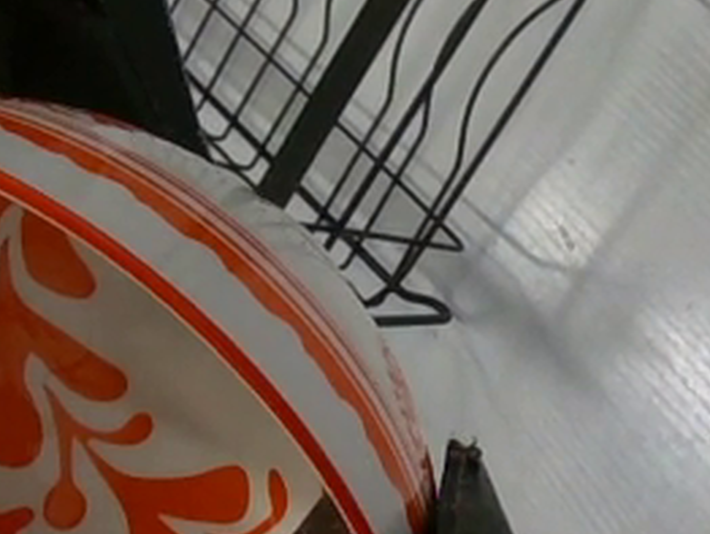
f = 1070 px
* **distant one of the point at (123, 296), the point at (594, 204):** The point at (594, 204)
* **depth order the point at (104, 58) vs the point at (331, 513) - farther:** The point at (104, 58)
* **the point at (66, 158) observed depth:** 11.2 cm
